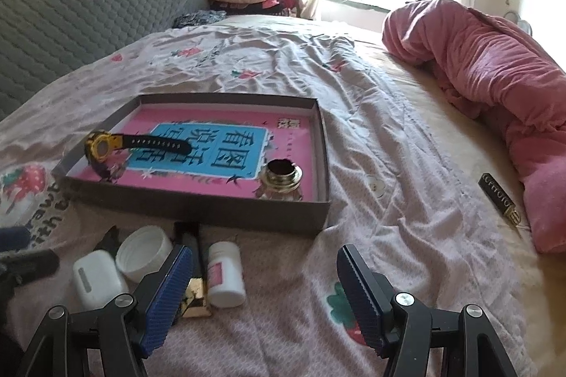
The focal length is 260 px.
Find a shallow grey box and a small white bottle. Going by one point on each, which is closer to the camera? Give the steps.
Shallow grey box: at (197, 207), depth ≈ 20.9 cm
Small white bottle: at (226, 275), depth ≈ 16.9 cm
Depths: 16.9 < 20.9
Answer: small white bottle
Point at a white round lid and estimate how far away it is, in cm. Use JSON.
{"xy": [144, 248], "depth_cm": 18.2}
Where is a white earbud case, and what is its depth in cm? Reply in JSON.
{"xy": [95, 277], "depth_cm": 15.9}
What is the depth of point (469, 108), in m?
0.491
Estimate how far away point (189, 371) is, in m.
0.127
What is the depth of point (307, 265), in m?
0.187
